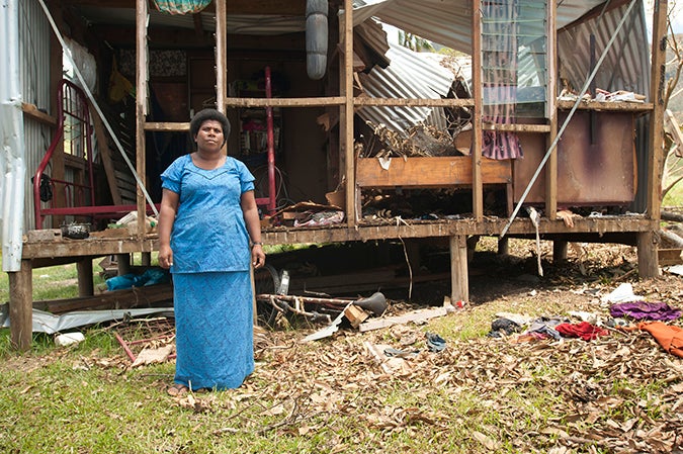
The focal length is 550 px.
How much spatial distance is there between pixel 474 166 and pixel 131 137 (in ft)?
18.7

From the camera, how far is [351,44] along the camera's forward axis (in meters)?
5.95

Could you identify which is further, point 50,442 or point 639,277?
point 639,277

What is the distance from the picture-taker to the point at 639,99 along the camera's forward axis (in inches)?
271

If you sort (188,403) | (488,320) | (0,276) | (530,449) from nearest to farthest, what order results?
(530,449)
(188,403)
(488,320)
(0,276)

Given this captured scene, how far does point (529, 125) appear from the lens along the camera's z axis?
251 inches

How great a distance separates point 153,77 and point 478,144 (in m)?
5.66

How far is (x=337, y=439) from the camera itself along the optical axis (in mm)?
3266

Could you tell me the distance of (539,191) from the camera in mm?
6672

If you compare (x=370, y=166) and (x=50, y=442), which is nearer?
(x=50, y=442)

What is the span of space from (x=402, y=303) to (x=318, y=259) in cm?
326

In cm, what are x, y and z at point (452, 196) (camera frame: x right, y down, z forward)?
(162, -44, 802)

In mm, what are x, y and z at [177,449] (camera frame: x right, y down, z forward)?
(-953, 1295, 3207)

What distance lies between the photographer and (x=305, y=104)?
5938 millimetres

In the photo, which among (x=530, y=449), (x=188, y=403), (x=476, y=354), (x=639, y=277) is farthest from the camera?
(x=639, y=277)

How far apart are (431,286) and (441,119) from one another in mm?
2549

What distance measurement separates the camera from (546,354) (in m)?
4.48

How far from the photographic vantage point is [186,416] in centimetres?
366

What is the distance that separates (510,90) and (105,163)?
5.39 meters

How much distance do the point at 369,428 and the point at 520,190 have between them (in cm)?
410

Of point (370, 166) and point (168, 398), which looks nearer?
point (168, 398)

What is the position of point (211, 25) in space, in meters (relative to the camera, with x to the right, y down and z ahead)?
(-1.87, -2.91, 7.98)

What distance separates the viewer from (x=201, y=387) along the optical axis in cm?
410
